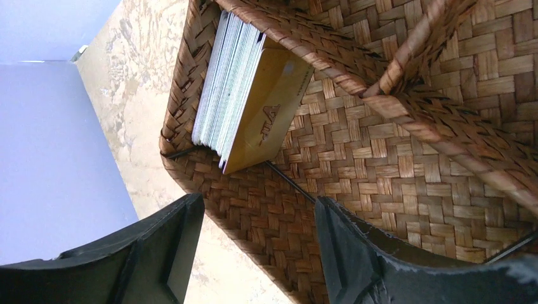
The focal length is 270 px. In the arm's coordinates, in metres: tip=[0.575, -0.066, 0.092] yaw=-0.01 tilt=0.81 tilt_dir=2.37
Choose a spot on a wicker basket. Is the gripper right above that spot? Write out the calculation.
Wicker basket: pixel (398, 175)
Spot straight below the gripper: (317, 164)
Offset right in the picture ~ 0.055 m
Offset up in the picture ~ 0.005 m (as if seen from straight overhead; perspective puts the point's pixel below the landing spot)
Picture right, in the arm's axes = (cos(yaw), sin(yaw)) = (cos(-0.01), sin(-0.01)) = (1.000, -0.010)
Picture up, in the arm's axes = (-sin(yaw), cos(yaw)) = (0.010, 1.000)
Move = offset right * picture right + offset up * picture up = 0.055 * (1.000, -0.010) + 0.005 * (0.010, 1.000) = (0.055, 0.004) m
New position = tip + move = (0.575, -0.066) + (0.055, 0.004) = (0.630, -0.062) m
Distance to move = sqrt(0.055**2 + 0.004**2) = 0.055 m
Lined up (within 0.02 m)? 0.055 >= 0.02, so no
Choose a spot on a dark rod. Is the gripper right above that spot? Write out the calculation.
Dark rod: pixel (269, 164)
Spot straight below the gripper: (317, 164)
Offset right in the picture ~ -0.039 m
Offset up in the picture ~ -0.007 m
Picture right, in the arm's axes = (cos(yaw), sin(yaw)) = (cos(-0.01), sin(-0.01)) = (1.000, -0.010)
Picture up, in the arm's axes = (-sin(yaw), cos(yaw)) = (0.010, 1.000)
Move = offset right * picture right + offset up * picture up = -0.039 * (1.000, -0.010) + (-0.007) * (0.010, 1.000) = (-0.039, -0.007) m
New position = tip + move = (0.575, -0.066) + (-0.039, -0.007) = (0.536, -0.073) m
Distance to move = sqrt((-0.039)**2 + (-0.007)**2) = 0.040 m
Lined up (within 0.02 m)? 0.040 >= 0.02, so no
